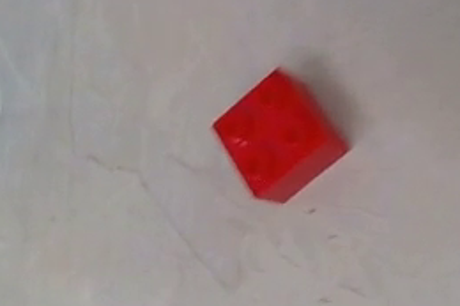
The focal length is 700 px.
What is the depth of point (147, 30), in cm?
27.7
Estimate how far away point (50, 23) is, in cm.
30.0
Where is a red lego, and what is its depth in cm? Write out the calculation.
Location: (278, 137)
Edges: (244, 96), (310, 179)
Apparent size = √((310 - 244)² + (179 - 96)²) = 106 px
Physical size ≈ 3.5 cm
Distance from the camera = focal length × physical size / apparent size = 700 × 3.5 / 106 = 23.1 cm
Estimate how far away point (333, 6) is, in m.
0.243
